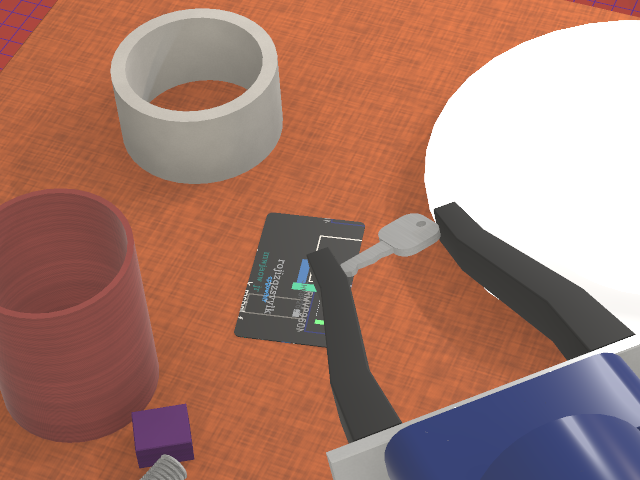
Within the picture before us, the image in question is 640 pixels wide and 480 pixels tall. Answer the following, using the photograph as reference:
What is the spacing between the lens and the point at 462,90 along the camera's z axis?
0.905 metres

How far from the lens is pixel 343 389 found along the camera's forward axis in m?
0.549

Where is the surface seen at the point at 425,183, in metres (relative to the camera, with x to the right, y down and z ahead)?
(0.056, -0.030, 0.859)

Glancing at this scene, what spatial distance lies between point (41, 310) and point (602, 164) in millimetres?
313

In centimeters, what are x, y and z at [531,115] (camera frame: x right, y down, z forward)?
(11.8, -7.0, 90.8)

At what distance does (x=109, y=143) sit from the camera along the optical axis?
921 millimetres

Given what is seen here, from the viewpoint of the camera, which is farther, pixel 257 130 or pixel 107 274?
pixel 257 130

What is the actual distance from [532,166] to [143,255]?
0.713 feet

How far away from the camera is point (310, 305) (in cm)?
83.5

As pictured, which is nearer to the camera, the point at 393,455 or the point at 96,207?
the point at 393,455

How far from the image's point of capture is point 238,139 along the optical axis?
34.66 inches

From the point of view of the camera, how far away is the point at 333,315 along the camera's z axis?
58.7 centimetres

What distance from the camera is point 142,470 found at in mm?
773

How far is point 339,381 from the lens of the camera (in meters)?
0.553

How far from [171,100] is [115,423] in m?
0.232

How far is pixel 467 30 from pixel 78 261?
0.987 feet

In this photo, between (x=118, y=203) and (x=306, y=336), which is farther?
(x=118, y=203)

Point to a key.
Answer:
[397,241]

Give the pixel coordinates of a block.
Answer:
(162, 434)
